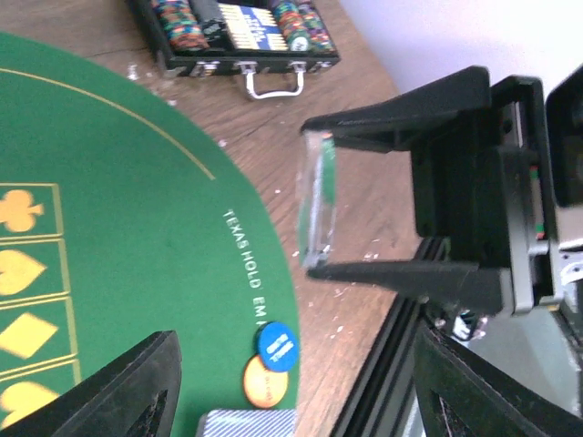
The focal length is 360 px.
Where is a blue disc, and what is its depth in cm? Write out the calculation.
Position in the image: (278, 345)
Endpoints: (278, 322), (278, 371)
Apparent size = 371 - 322 = 49 px
Physical size: about 4.7 cm
Distance from the camera = focal length * physical size / apparent size = 360 * 4.7 / 49 = 34.5 cm
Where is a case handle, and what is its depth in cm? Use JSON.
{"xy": [248, 67], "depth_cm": 43.0}
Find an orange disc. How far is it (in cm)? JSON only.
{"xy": [264, 386], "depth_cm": 33.6}
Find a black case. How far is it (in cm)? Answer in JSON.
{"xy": [211, 61], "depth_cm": 38.8}
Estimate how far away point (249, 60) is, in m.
0.43
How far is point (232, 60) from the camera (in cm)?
41.0
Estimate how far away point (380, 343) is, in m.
0.46
